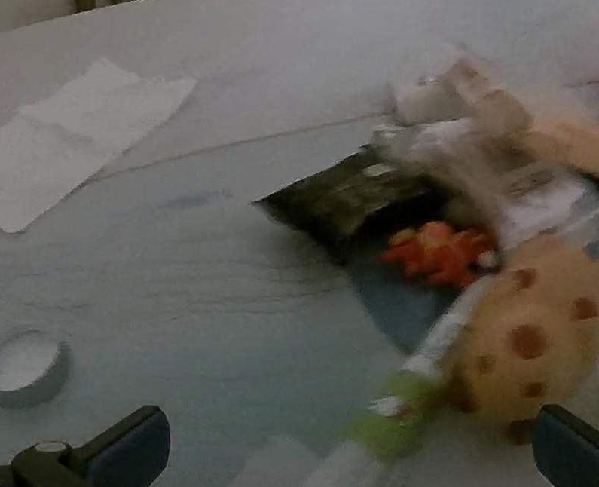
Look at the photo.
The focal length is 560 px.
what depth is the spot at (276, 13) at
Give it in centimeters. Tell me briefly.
48.9 cm.

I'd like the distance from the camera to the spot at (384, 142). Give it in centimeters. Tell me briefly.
It's 32.0 cm away.

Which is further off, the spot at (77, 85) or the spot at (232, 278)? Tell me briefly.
Looks like the spot at (77, 85).

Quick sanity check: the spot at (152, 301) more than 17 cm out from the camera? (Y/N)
Y

